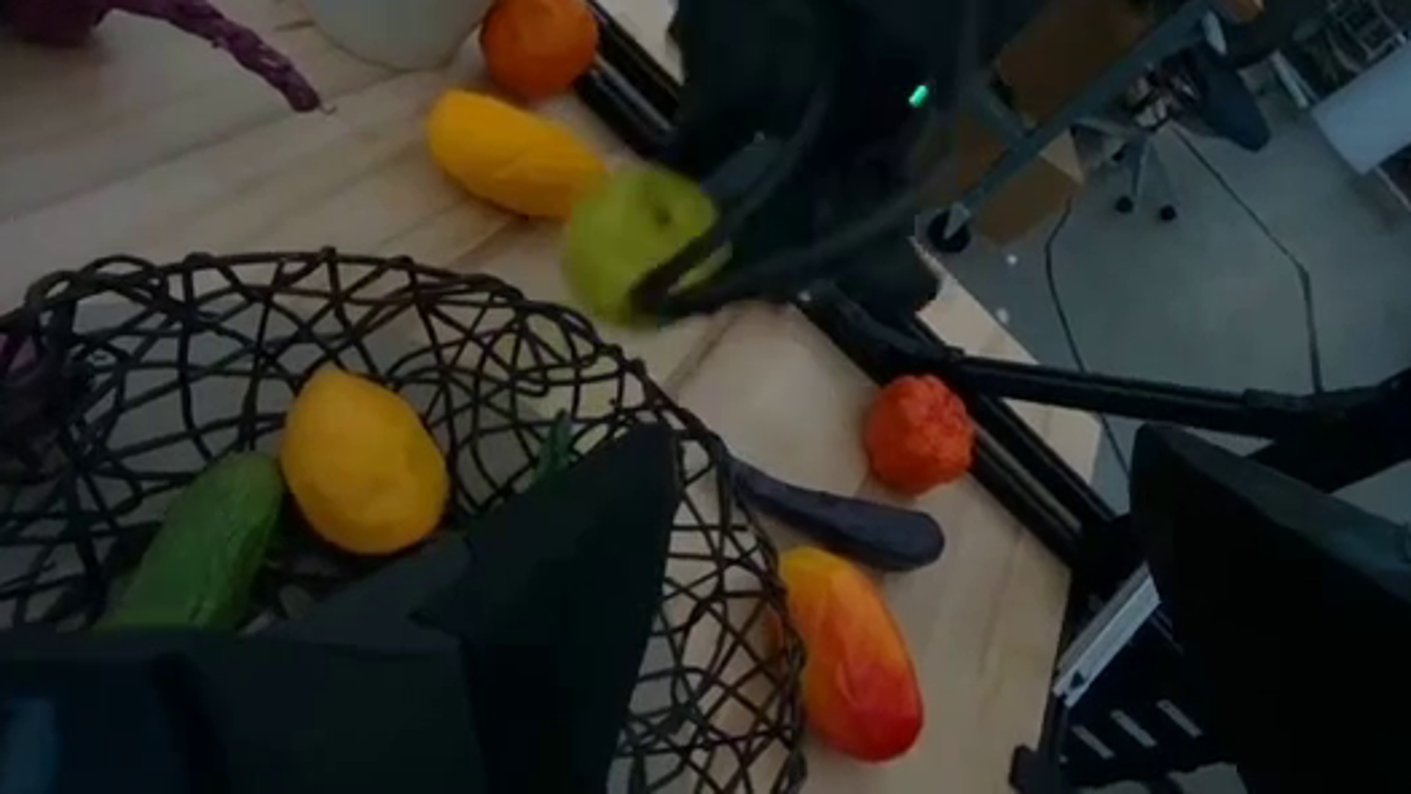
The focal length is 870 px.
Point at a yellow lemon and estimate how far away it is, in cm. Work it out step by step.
Location: (360, 457)
Opposite edges: (286, 430), (444, 509)
Size in pixels = √((444 − 286)² + (509 − 430)²) = 177 px
Physical size ≈ 6.7 cm
Distance = focal length × physical size / size in pixels = 870 × 6.7 / 177 = 32.9 cm
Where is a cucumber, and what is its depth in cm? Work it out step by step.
Location: (189, 591)
Opposite edges: (163, 529), (250, 581)
Size in pixels = √((250 − 163)² + (581 − 529)²) = 101 px
Physical size ≈ 3.5 cm
Distance = focal length × physical size / size in pixels = 870 × 3.5 / 101 = 30.1 cm
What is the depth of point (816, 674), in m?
0.446
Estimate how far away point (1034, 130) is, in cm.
241.4
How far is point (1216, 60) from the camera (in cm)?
329.8
